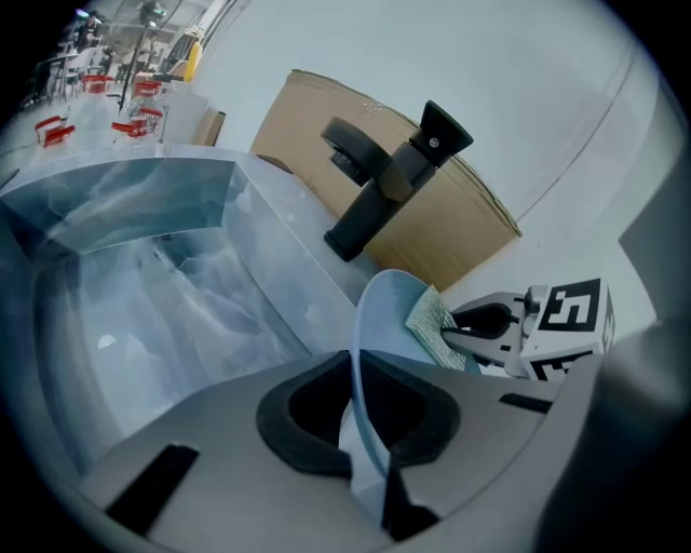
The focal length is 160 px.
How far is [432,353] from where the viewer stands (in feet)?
0.568

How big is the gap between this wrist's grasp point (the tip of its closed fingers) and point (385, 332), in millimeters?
57

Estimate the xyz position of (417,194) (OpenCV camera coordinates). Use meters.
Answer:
(0.106, -0.119, 0.222)

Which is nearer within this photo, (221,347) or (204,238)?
(221,347)

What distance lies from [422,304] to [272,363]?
0.211 meters

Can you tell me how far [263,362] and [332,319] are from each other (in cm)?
11.0

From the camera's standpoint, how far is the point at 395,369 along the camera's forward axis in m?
0.076

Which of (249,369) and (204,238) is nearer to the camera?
(249,369)

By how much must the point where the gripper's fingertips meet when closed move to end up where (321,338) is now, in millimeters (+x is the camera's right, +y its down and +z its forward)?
(-42, 31, 92)

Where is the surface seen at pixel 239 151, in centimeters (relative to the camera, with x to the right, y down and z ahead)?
(-18.7, -21.1, 21.2)

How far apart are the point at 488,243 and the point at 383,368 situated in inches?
9.42

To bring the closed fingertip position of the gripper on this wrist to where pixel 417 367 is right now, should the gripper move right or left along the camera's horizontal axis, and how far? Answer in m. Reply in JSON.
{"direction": "right", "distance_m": 0.030}

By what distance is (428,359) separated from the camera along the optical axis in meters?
0.171

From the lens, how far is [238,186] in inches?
7.91

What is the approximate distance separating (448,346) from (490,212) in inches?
7.77

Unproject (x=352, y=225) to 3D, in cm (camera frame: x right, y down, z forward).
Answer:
(0.6, -5.6, 18.4)

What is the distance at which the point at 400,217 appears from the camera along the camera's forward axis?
0.244 metres

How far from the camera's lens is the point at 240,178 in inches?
7.63

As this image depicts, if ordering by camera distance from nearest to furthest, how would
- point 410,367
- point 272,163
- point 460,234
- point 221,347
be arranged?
point 410,367
point 221,347
point 460,234
point 272,163

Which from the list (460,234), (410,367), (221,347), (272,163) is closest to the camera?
(410,367)

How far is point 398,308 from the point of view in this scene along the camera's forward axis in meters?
0.178

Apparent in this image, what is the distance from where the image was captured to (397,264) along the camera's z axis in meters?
0.265

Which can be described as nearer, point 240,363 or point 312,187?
point 240,363

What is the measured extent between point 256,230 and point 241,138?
0.473 metres

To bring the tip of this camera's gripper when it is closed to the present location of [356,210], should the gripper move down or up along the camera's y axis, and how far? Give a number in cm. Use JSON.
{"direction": "up", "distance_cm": 12.5}

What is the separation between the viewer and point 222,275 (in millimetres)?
216

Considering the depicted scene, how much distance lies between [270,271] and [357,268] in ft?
0.394
